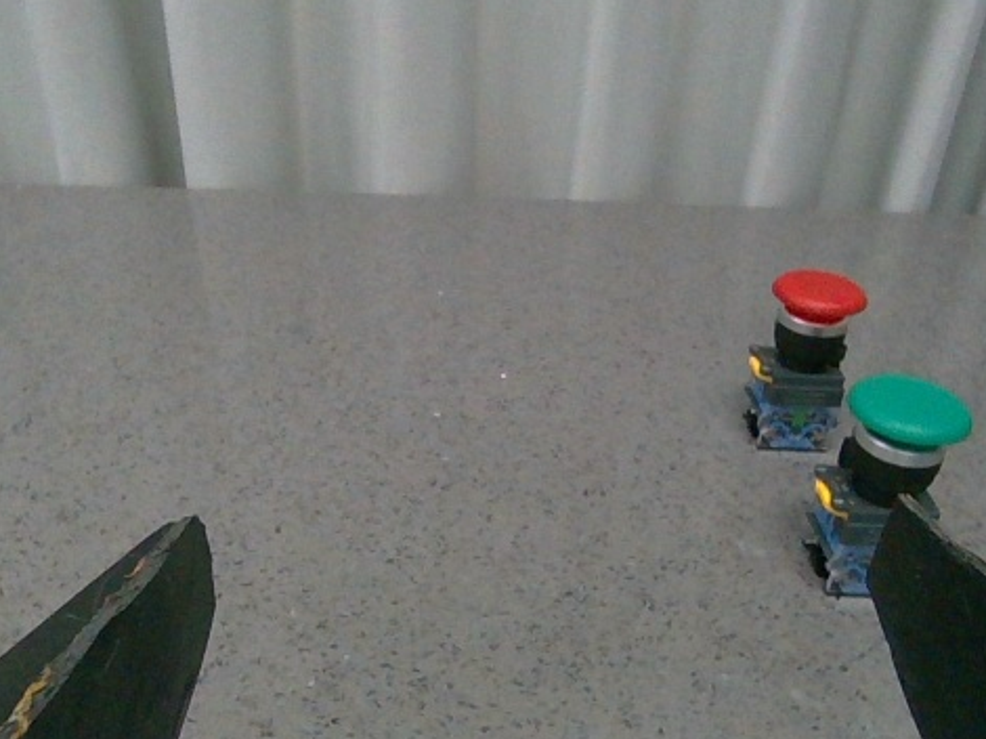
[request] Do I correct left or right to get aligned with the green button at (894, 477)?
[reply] right
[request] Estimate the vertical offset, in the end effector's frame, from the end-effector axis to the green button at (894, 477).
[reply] down 4.1 inches
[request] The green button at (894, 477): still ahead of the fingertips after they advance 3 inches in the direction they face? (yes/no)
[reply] yes
